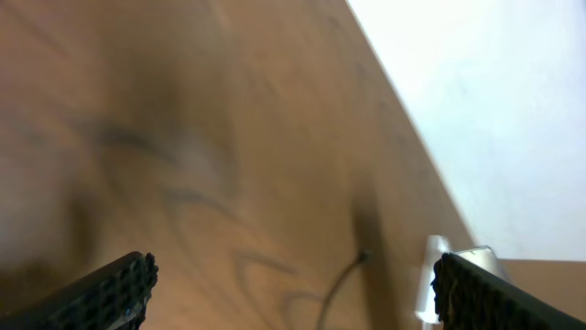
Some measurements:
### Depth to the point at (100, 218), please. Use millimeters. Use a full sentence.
The point at (100, 218) sits 263 millimeters from the camera.

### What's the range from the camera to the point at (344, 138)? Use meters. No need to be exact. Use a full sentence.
Along the camera's viewing axis, the point at (344, 138) is 0.55 meters out.

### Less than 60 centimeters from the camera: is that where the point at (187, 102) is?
yes

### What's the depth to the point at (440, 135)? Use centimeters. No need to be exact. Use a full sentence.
The point at (440, 135) appears at a camera distance of 78 centimeters.

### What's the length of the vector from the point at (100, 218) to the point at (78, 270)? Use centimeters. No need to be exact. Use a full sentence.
A straight line from the point at (100, 218) to the point at (78, 270) would be 4 centimeters long.

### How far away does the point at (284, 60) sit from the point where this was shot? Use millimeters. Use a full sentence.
The point at (284, 60) sits 463 millimeters from the camera.

